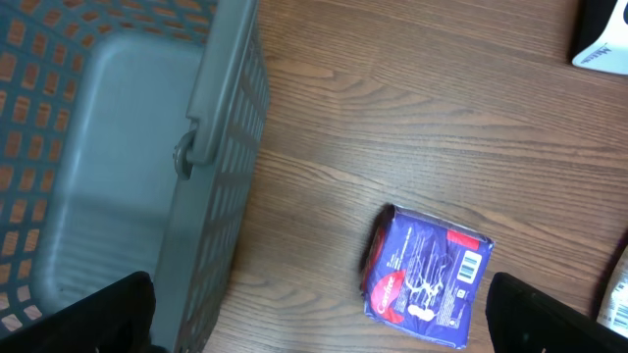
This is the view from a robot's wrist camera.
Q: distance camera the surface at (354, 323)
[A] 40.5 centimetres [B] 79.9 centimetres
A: [A] 40.5 centimetres
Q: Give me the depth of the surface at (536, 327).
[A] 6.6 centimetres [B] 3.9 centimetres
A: [A] 6.6 centimetres
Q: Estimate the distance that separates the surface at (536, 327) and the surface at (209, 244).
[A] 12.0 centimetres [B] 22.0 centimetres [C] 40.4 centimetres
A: [B] 22.0 centimetres
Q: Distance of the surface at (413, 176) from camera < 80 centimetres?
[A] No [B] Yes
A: [B] Yes
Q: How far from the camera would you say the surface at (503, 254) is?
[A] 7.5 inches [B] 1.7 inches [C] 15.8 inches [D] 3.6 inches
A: [C] 15.8 inches
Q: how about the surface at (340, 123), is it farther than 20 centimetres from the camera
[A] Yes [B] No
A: [A] Yes
